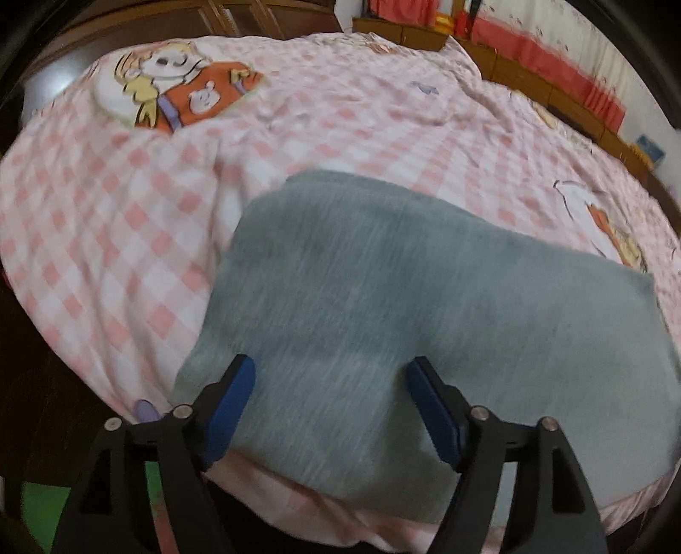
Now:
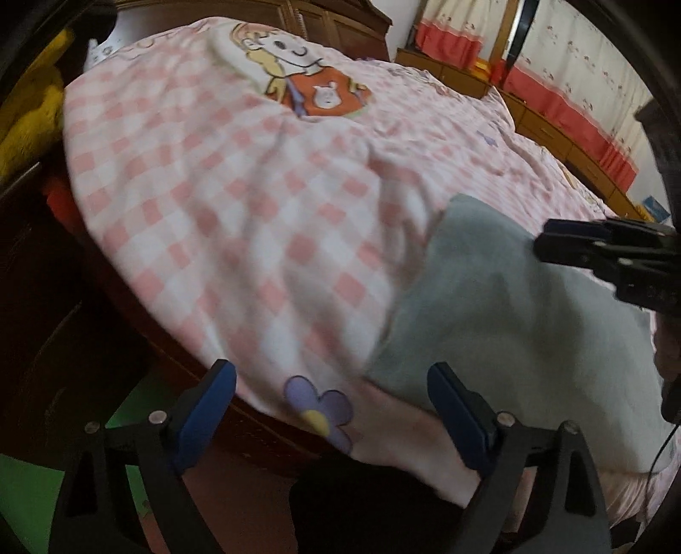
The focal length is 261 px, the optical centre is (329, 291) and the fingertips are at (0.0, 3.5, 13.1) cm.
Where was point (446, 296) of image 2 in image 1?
[248, 317]
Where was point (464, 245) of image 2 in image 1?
[272, 243]
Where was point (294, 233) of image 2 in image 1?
[132, 271]
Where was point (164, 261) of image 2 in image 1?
[61, 314]
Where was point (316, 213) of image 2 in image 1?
[149, 245]
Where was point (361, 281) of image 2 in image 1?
[174, 309]
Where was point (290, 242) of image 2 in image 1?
[129, 281]
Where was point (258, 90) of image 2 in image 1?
[128, 125]
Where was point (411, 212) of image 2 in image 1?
[222, 218]
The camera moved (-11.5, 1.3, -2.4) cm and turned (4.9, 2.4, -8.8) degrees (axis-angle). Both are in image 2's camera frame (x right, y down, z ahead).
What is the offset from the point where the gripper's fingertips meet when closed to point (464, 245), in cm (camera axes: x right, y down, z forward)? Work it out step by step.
In image 1: (272, 243)
Lens distortion: too large to triangulate
Depth ≈ 14.9 cm
Right of the camera ≈ 8.6 cm
Down from the camera ≈ -2.9 cm
From the fingertips = (right, down, depth) - fingertips = (8.6, -2.9, 14.9) - (0.0, 3.5, 13.1) = (8.6, -6.4, 1.8) cm
Between the fingers? no
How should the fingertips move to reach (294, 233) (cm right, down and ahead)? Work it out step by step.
In image 1: (132, 271)
Lens distortion: too large to triangulate
Depth ≈ 15.7 cm
Right of the camera = (x - centre x) · depth / focal length = (294 - 329) · 15.7 / 261 = -2.1 cm
Down from the camera = (y - centre y) · depth / focal length = (233 - 291) · 15.7 / 261 = -3.5 cm
From the fingertips = (right, down, depth) - fingertips = (-2.1, -3.5, 15.7) - (0.0, 3.5, 13.1) = (-2.1, -7.0, 2.6) cm
Between the fingers? no
